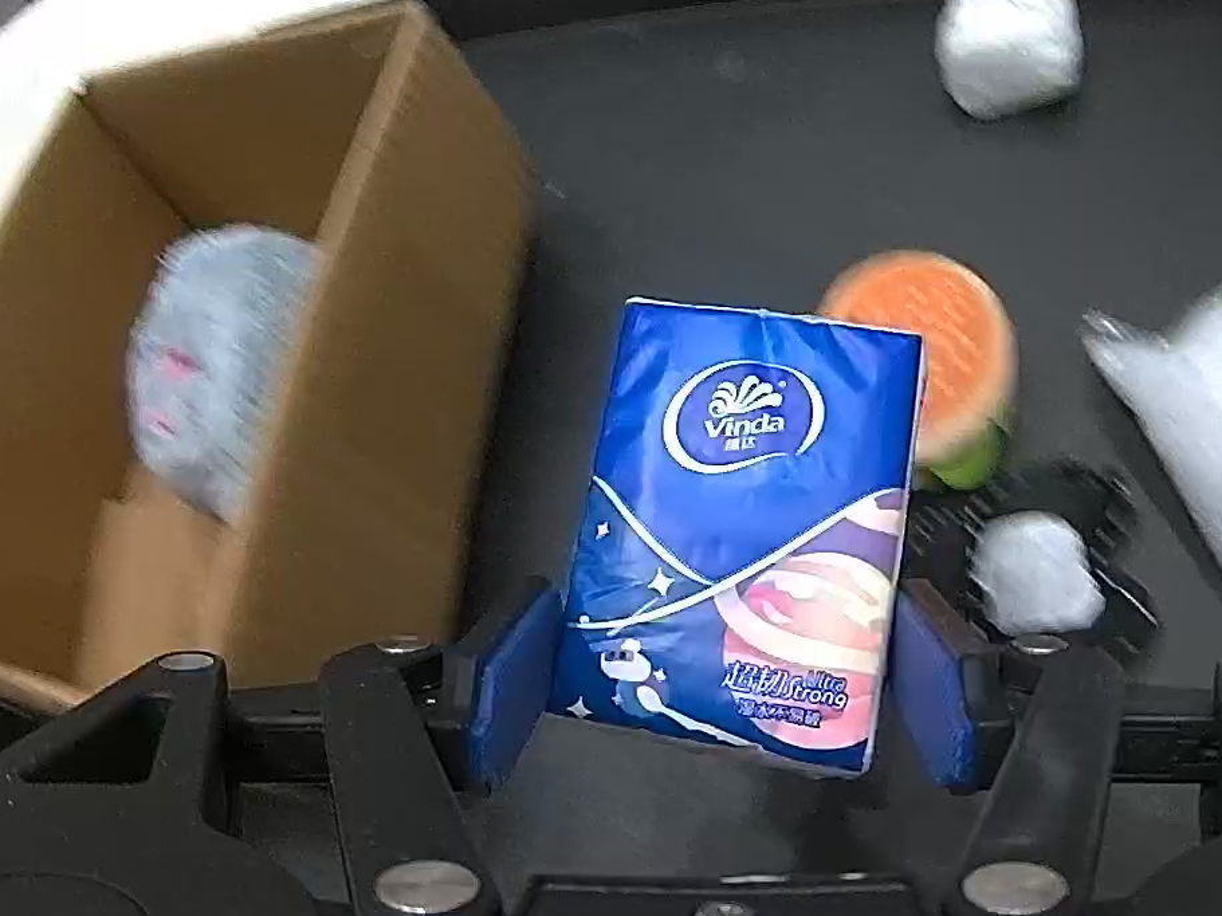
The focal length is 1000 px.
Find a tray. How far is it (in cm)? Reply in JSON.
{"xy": [696, 144], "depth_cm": 33.9}
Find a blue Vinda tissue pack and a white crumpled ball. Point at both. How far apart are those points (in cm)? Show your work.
Blue Vinda tissue pack: at (750, 521), depth ≈ 13.6 cm
White crumpled ball: at (1010, 38), depth ≈ 29.5 cm
Offset in the image plane ≈ 15.1 cm
Depth offset = 29.5 - 13.6 = 15.9 cm
Straight-line distance = √(offset in the image plane² + depth offset²) = √(15.1² + 15.9²) = 21.9 cm
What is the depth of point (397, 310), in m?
0.240
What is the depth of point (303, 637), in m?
0.198
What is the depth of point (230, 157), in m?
0.317
